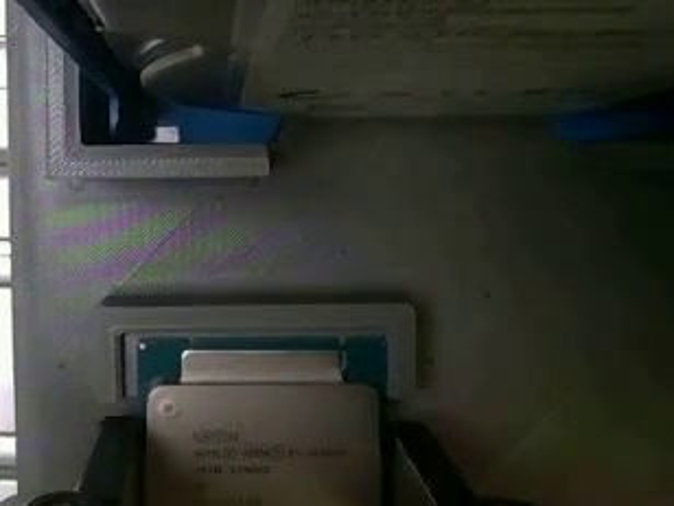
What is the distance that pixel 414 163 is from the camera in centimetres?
16.7

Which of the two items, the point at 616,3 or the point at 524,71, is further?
the point at 524,71

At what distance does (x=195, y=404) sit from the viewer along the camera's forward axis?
5.93 inches

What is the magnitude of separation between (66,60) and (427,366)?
3.61 inches

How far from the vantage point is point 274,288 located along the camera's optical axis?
16.6 centimetres

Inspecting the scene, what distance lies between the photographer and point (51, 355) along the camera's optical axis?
0.162 metres

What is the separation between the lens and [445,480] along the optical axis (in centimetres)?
13.4

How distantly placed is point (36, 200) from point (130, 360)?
3.6 cm

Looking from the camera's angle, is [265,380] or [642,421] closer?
[265,380]

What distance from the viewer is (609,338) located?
177 mm

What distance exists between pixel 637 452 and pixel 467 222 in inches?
2.21

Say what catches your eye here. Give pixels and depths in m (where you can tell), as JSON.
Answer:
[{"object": "blue bracket", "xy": [215, 130]}, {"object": "grey holder", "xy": [394, 320], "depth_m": 0.159}]

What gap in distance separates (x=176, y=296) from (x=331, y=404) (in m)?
0.036

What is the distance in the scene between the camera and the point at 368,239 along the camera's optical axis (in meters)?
0.168

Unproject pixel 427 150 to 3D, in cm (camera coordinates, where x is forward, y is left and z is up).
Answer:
(16.8, -1.7, 2.0)

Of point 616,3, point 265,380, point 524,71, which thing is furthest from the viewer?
point 265,380

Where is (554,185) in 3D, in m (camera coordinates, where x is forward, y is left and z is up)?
(0.172, -0.040, 0.013)

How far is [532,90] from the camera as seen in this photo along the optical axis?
0.407 ft
